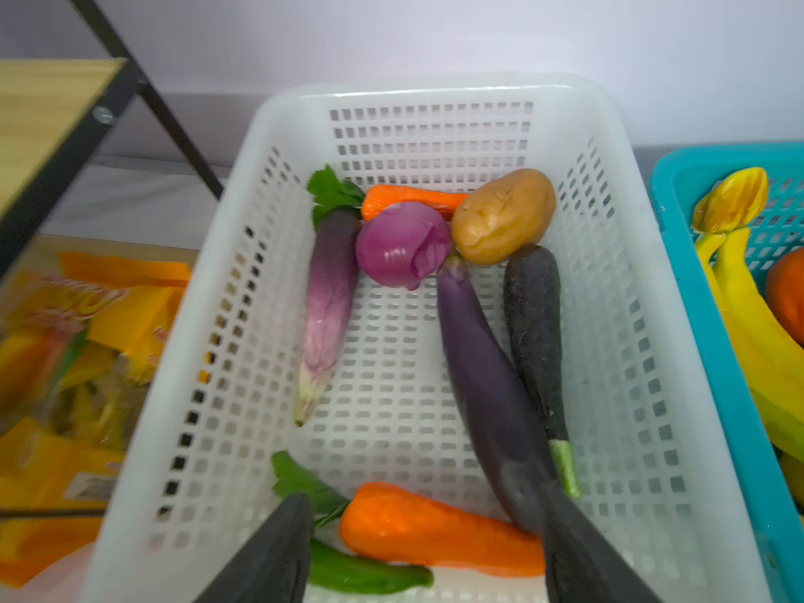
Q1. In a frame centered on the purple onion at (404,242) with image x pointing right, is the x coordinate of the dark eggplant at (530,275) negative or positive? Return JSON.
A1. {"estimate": "positive"}

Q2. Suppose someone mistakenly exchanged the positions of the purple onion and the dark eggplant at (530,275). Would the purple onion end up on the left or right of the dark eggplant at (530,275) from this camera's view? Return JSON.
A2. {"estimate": "right"}

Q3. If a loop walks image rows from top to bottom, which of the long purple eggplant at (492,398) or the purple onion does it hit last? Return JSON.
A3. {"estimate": "the long purple eggplant"}

